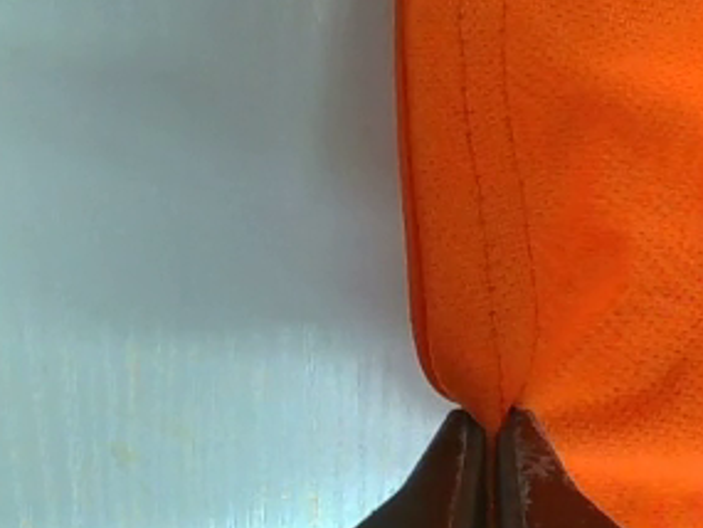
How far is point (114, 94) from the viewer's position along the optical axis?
15.8 cm

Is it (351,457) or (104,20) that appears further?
(351,457)

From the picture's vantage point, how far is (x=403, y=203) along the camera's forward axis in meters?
0.16

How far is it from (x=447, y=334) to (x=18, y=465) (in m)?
0.09

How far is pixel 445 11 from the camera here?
14.4cm

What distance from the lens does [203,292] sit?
0.558 ft

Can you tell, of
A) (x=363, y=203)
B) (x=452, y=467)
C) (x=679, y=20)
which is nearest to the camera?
(x=452, y=467)

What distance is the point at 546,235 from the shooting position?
15.2 cm

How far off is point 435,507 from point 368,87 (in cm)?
7.8

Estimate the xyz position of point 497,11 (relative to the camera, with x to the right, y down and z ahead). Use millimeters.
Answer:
(22, -37, 143)

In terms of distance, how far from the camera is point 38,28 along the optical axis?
0.15 metres

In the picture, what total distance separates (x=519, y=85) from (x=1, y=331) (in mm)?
98

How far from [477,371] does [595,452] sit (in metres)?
0.03

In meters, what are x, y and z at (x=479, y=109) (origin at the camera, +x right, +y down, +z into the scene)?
(0.020, -0.023, 0.148)

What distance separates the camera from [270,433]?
0.591 feet

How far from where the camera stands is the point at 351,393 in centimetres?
17.6

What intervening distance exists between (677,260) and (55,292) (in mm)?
105

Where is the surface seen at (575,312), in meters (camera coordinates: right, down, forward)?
(0.036, 0.008, 0.154)

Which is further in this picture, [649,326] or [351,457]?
[351,457]

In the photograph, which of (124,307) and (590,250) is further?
(124,307)

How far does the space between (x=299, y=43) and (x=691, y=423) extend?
3.56 inches

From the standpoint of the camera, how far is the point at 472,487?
0.344 feet

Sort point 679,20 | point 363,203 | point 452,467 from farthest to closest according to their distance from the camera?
1. point 363,203
2. point 679,20
3. point 452,467
